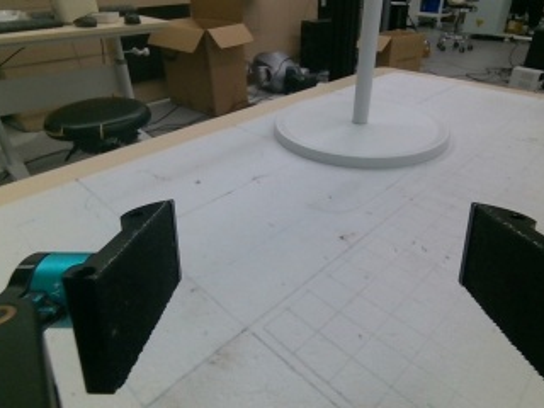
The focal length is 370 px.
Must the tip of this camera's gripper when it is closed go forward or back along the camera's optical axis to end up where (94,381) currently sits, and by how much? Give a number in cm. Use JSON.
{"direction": "back", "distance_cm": 4.3}

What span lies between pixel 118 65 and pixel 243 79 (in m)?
0.83

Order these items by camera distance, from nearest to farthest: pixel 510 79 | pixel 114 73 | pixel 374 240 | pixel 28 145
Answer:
pixel 374 240 < pixel 114 73 < pixel 28 145 < pixel 510 79

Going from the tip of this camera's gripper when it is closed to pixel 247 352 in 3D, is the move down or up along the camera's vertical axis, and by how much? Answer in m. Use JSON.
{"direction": "down", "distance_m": 0.073}

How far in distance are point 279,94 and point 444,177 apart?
2376 mm

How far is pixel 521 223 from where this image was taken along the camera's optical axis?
83 millimetres

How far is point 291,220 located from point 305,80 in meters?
2.33

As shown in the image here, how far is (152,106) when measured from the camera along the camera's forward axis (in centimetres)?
257.2

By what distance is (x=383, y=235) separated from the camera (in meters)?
0.28

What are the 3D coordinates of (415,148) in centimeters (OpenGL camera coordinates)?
(15.2, 5.8, -38.5)

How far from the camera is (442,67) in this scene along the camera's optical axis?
3.34 meters

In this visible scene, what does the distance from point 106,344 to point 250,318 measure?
0.16 metres

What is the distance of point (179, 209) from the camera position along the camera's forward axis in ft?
1.05

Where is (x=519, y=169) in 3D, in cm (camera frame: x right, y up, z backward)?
(25.3, 3.6, -36.7)

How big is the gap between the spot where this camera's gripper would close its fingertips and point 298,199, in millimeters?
217

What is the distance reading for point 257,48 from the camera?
2.85 m

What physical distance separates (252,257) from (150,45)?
2574mm

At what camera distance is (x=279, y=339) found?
0.675 feet

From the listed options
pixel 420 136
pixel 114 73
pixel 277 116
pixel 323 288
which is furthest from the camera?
pixel 114 73

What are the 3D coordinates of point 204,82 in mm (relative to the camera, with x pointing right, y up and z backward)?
(-411, 748, -2282)

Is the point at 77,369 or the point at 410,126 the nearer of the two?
the point at 77,369

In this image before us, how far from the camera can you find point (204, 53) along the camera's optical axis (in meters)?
2.17

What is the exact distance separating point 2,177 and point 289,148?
5.879 ft

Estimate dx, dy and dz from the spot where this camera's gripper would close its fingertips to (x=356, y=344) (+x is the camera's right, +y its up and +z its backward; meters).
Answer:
(0.033, -0.070, -0.088)

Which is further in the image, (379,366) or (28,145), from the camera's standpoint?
(28,145)

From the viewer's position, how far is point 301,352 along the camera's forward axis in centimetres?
19.8

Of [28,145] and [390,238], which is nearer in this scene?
[390,238]
